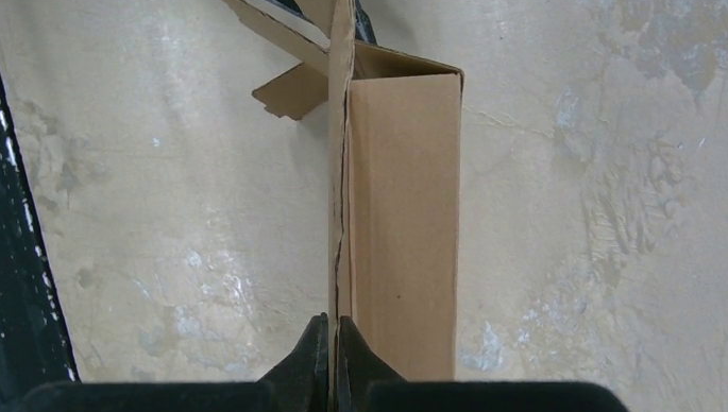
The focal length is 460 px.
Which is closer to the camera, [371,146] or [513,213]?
[371,146]

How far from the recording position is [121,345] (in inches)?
12.12

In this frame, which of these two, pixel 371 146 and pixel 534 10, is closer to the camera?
pixel 371 146

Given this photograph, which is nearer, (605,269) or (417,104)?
(417,104)

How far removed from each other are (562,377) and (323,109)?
0.233m

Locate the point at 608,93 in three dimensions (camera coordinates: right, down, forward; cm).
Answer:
(14.9, -6.8, 29.1)

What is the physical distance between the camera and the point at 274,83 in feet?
0.969

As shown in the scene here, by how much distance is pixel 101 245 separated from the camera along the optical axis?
0.304 m

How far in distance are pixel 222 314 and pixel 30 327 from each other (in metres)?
0.139

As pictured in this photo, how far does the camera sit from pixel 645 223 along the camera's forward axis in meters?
0.295

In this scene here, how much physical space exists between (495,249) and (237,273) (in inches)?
6.67

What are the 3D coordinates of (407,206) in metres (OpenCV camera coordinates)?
(0.019, 0.000, 0.210)

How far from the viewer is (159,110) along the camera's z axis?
0.980 feet

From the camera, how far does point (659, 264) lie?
29.6 cm

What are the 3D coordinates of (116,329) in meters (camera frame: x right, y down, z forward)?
(-0.173, 0.086, 0.307)

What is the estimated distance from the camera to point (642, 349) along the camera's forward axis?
0.299 metres

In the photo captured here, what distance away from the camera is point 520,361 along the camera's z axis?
11.87 inches

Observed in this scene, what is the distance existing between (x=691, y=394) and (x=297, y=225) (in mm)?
277

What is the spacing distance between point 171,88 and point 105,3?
0.070 metres

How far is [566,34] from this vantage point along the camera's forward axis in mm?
290

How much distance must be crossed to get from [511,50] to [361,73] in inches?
4.58
